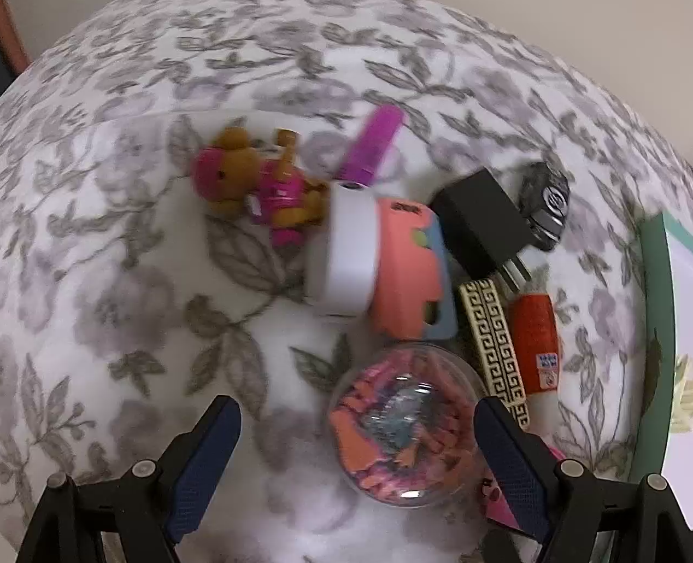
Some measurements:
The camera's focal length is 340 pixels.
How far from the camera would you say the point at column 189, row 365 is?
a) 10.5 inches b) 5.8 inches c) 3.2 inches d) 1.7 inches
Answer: b
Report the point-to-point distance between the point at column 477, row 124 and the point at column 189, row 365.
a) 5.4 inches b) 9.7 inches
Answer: b
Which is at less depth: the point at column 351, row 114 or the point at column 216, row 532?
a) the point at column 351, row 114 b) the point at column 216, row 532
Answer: b
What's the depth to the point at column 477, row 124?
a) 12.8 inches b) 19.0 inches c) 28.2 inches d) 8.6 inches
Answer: d
